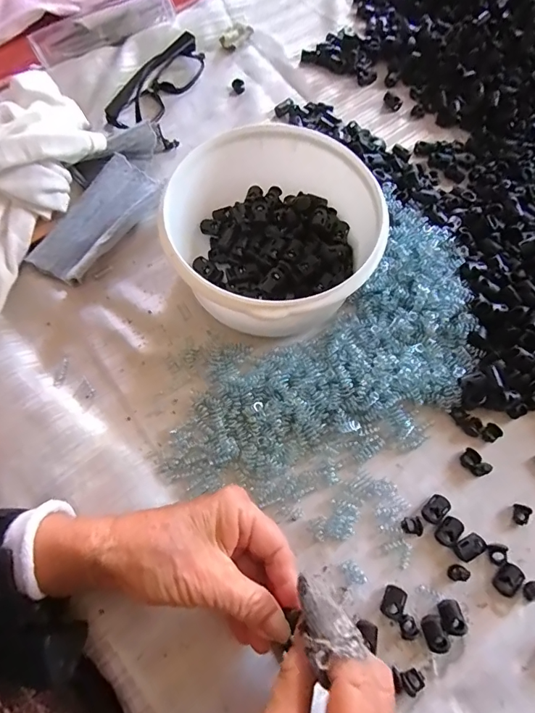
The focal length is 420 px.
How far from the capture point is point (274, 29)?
0.470 metres

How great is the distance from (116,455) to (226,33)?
1.511 ft

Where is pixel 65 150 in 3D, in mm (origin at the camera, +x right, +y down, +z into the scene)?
(-163, -166, 338)

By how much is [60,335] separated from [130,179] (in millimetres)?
159

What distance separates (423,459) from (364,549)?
78mm

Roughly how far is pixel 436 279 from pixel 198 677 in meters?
0.324

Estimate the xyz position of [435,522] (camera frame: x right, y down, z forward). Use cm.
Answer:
(11.8, 11.7, 29.5)

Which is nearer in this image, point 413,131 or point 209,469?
point 209,469

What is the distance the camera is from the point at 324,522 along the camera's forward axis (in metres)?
0.293

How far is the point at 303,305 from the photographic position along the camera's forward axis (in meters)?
0.272

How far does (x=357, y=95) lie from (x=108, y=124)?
0.257 m

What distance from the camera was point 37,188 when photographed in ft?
1.111

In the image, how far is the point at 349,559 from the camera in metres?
0.289

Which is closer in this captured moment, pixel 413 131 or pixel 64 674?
pixel 64 674

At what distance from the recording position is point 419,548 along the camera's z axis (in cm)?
29.5

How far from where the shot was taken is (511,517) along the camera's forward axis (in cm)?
30.1

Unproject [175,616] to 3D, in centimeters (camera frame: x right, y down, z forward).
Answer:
(-5.9, 16.5, 26.5)

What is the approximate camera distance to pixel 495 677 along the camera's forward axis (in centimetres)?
26.2

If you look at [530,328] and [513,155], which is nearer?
[530,328]

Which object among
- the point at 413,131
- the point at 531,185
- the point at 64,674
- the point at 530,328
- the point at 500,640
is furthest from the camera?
the point at 413,131

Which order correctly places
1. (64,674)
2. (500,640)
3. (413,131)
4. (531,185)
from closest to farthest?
(64,674), (500,640), (531,185), (413,131)

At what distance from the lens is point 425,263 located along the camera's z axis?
34.1cm

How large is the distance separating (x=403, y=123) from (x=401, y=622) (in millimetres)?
442
